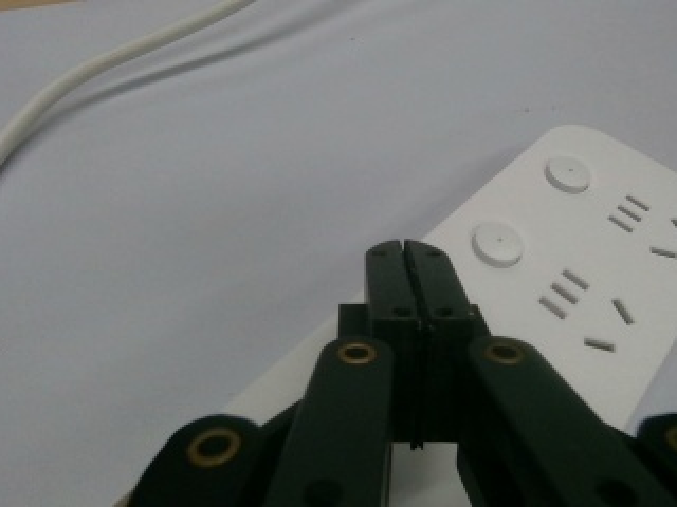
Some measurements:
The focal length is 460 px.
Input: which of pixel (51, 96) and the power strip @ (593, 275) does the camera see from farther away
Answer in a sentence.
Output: That's pixel (51, 96).
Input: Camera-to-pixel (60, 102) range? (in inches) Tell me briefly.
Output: Depth: 8.1 in.
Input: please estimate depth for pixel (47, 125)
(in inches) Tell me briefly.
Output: Approximately 7.7 in.
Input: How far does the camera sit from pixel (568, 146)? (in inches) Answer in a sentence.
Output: Its depth is about 6.1 in.
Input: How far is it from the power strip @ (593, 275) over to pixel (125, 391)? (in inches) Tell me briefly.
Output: ~5.4 in
